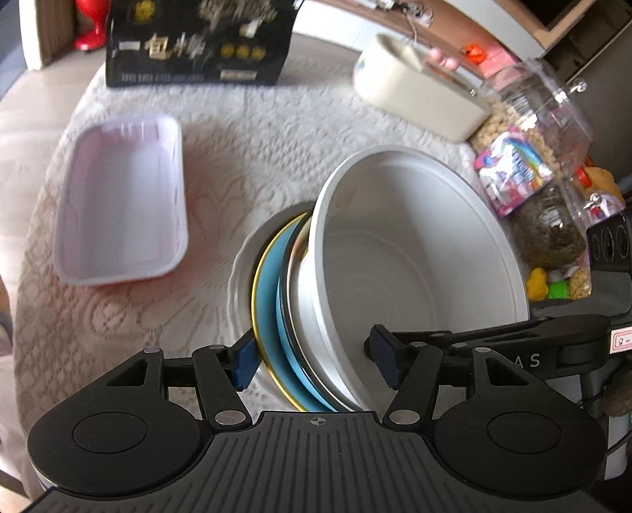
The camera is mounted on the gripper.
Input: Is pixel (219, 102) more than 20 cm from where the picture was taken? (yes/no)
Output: yes
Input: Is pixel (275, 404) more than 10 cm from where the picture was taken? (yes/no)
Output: yes
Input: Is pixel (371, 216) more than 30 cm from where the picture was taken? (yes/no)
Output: no
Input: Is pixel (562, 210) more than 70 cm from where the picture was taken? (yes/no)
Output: no
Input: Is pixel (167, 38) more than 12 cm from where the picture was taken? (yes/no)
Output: yes
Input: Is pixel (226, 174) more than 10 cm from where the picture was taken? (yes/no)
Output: yes
